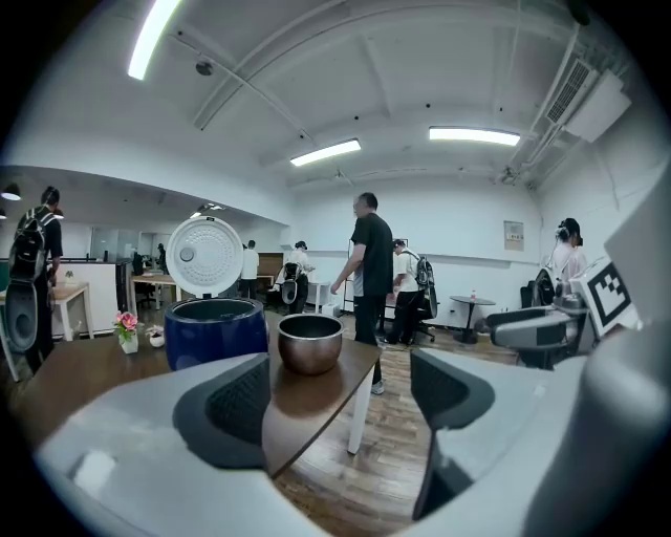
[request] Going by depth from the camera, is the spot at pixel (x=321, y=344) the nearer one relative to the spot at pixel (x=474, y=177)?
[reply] Yes
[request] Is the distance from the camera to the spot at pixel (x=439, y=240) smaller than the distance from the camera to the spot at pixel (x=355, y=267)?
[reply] No
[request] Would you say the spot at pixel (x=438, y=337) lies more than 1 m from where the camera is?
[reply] Yes
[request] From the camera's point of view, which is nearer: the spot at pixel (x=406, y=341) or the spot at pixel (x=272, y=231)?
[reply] The spot at pixel (x=406, y=341)
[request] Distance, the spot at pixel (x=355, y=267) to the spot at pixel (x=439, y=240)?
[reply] 2.30 m
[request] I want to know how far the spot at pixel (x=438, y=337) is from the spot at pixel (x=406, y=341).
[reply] 0.78 m
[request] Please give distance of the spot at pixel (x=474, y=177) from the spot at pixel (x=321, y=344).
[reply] 3.79 m
